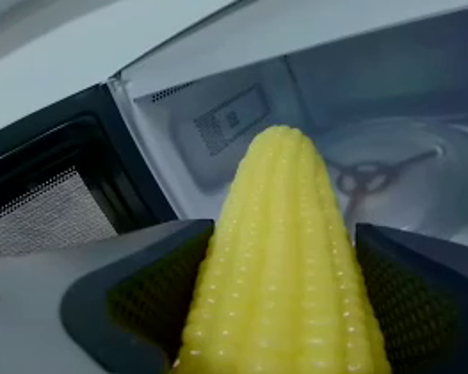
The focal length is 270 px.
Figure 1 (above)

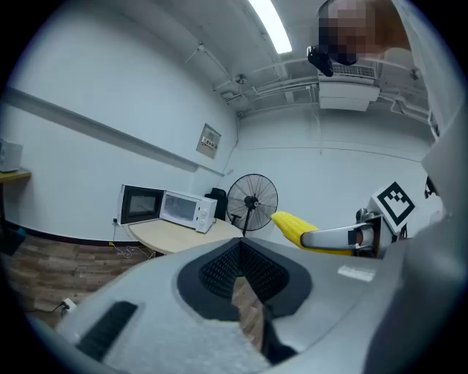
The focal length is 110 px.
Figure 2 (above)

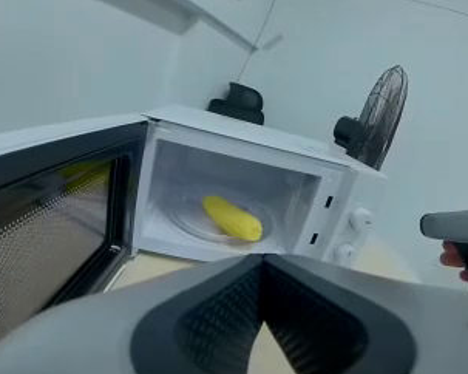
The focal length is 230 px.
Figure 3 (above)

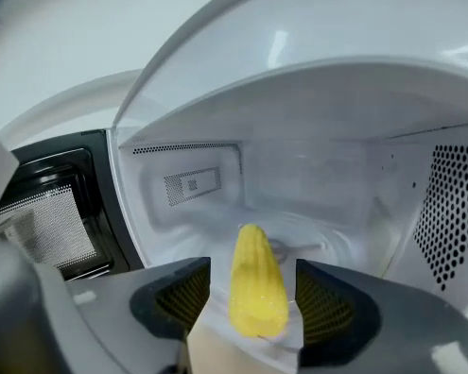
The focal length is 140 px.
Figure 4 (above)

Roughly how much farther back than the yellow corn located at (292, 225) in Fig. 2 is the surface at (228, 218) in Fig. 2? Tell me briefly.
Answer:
2056 mm more distance.
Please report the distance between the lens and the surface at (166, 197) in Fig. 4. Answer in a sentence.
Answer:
I'd estimate 241 mm.
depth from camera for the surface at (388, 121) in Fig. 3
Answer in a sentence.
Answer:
It's about 986 mm away.
